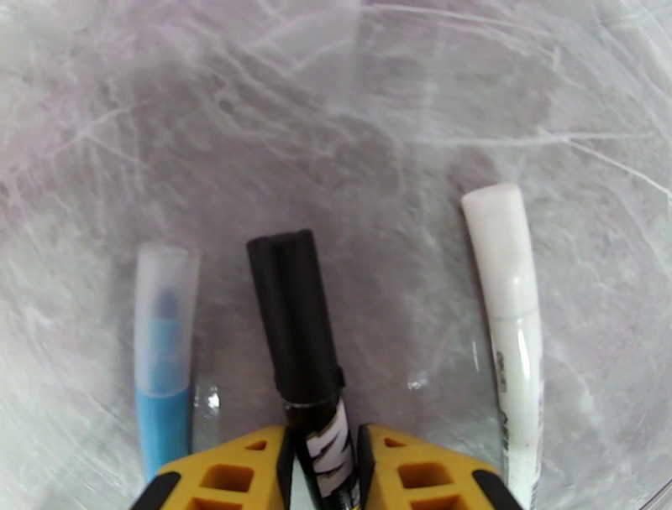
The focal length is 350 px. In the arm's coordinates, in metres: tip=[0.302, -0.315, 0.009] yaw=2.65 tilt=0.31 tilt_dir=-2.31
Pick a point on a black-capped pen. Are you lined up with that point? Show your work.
Black-capped pen: at (329, 458)
Where the gripper would land: (336, 436)
Gap right in the image: about -0.003 m
Gap up in the image: about 0.001 m
Image right, in the arm's axes = (cos(yaw), sin(yaw)) = (cos(2.65), sin(2.65)) = (-0.882, 0.472)
Image up, in the arm's axes = (-sin(yaw), cos(yaw)) = (-0.472, -0.882)
Move = gap right * image right + gap up * image up = -0.003 * (-0.882, 0.472) + 0.001 * (-0.472, -0.882) = (0.002, -0.002) m
New position = tip + move = (0.302, -0.315) + (0.002, -0.002) = (0.304, -0.317) m
Length of the move = sqrt(0.002^2 + (-0.002)^2) = 0.003 m
Lined up (within 0.02 m)? 0.003 < 0.02, so yes
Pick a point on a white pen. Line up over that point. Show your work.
White pen: at (514, 335)
Where the gripper would land: (336, 436)
Gap right in the image: about 0.046 m
Gap up in the image: about 0.031 m
Image right, in the arm's axes = (cos(yaw), sin(yaw)) = (cos(2.65), sin(2.65)) = (-0.882, 0.472)
Image up, in the arm's axes = (-sin(yaw), cos(yaw)) = (-0.472, -0.882)
Move = gap right * image right + gap up * image up = 0.046 * (-0.882, 0.472) + 0.031 * (-0.472, -0.882) = (-0.055, -0.006) m
New position = tip + move = (0.302, -0.315) + (-0.055, -0.006) = (0.247, -0.321) m
Length of the move = sqrt((-0.055)^2 + (-0.006)^2) = 0.055 m
Lined up to begin with (within 0.02 m)? 0.055 >= 0.02, so no
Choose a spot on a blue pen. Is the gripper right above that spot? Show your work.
Blue pen: at (164, 369)
Where the gripper would land: (336, 436)
Gap right in the image: about -0.043 m
Gap up in the image: about 0.023 m
Image right, in the arm's axes = (cos(yaw), sin(yaw)) = (cos(2.65), sin(2.65)) = (-0.882, 0.472)
Image up, in the arm's axes = (-sin(yaw), cos(yaw)) = (-0.472, -0.882)
Move = gap right * image right + gap up * image up = -0.043 * (-0.882, 0.472) + 0.023 * (-0.472, -0.882) = (0.027, -0.041) m
New position = tip + move = (0.302, -0.315) + (0.027, -0.041) = (0.329, -0.356) m
Length of the move = sqrt(0.027^2 + (-0.041)^2) = 0.049 m
Lined up (within 0.02 m)? 0.049 >= 0.02, so no
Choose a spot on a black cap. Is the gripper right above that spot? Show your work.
Black cap: at (294, 309)
Where the gripper would land: (336, 436)
Gap right in the image: about -0.010 m
Gap up in the image: about 0.041 m
Image right, in the arm's axes = (cos(yaw), sin(yaw)) = (cos(2.65), sin(2.65)) = (-0.882, 0.472)
Image up, in the arm's axes = (-sin(yaw), cos(yaw)) = (-0.472, -0.882)
Move = gap right * image right + gap up * image up = -0.010 * (-0.882, 0.472) + 0.041 * (-0.472, -0.882) = (-0.011, -0.041) m
New position = tip + move = (0.302, -0.315) + (-0.011, -0.041) = (0.291, -0.356) m
Length of the move = sqrt((-0.011)^2 + (-0.041)^2) = 0.042 m
Lined up (within 0.02 m)? 0.042 >= 0.02, so no
